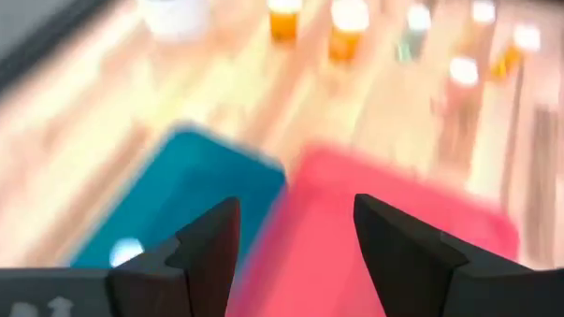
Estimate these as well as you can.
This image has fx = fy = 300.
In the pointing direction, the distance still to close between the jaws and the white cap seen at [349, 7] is 328 mm.
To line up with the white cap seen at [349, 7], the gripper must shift right.
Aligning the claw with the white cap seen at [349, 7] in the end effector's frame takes 93 mm right and 101 mm up.
